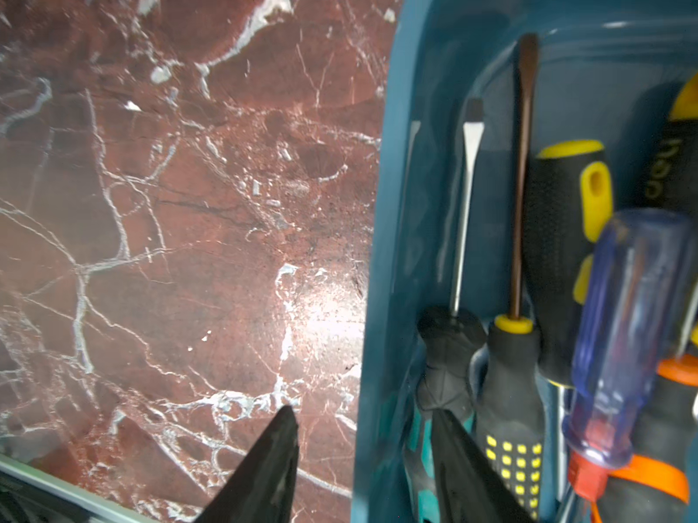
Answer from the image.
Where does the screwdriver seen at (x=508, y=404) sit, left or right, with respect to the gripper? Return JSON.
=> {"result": "right"}
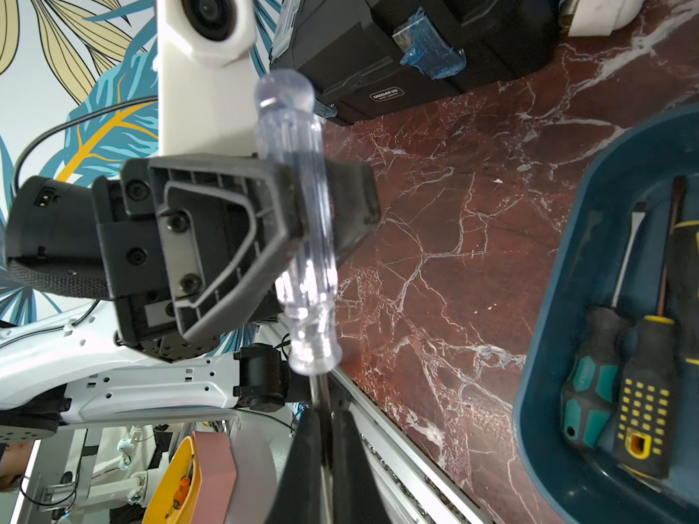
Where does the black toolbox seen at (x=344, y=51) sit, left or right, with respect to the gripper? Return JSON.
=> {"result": "right"}
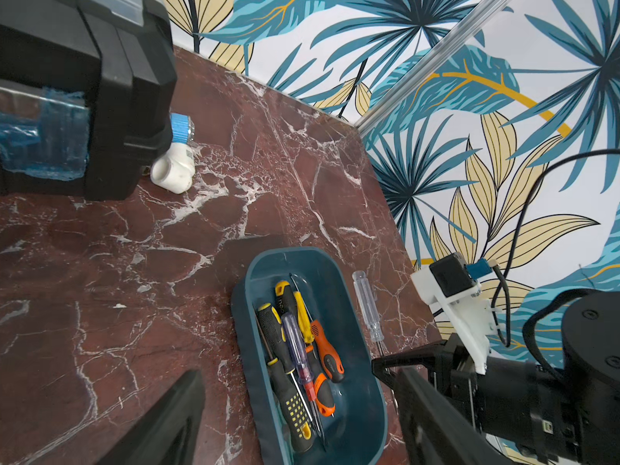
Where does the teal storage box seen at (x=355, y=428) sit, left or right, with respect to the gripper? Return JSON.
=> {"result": "right"}
